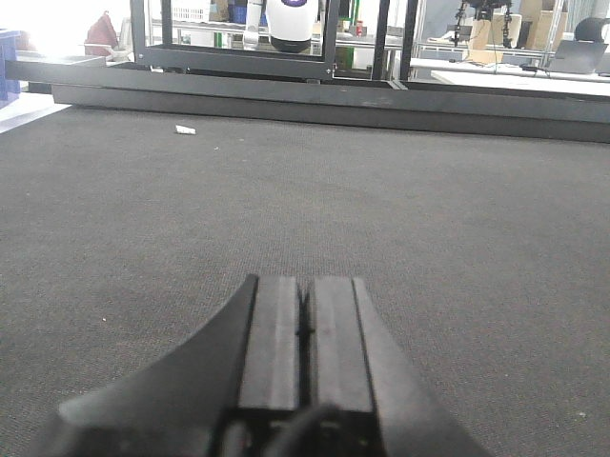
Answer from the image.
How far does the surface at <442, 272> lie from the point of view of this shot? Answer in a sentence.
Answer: The photo places the surface at <442, 272> at a depth of 429 mm.
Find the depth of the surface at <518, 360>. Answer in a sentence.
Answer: From the lens, the surface at <518, 360> is about 324 mm away.
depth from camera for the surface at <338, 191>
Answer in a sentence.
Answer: From the viewpoint of this photo, the surface at <338, 191> is 603 mm away.
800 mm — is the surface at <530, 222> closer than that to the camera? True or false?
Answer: True
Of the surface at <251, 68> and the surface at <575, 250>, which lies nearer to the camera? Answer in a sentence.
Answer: In this photo, of the surface at <251, 68> and the surface at <575, 250>, the one closer to the camera is the surface at <575, 250>.
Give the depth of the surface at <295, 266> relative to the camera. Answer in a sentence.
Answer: Seen from the camera, the surface at <295, 266> lies at a depth of 422 mm.
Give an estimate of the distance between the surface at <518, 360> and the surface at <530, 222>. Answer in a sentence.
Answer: Measured in 3D, the distance from the surface at <518, 360> to the surface at <530, 222> is 275 mm.
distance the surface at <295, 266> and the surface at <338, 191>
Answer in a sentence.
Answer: A string stretched from the surface at <295, 266> to the surface at <338, 191> would measure 203 mm.
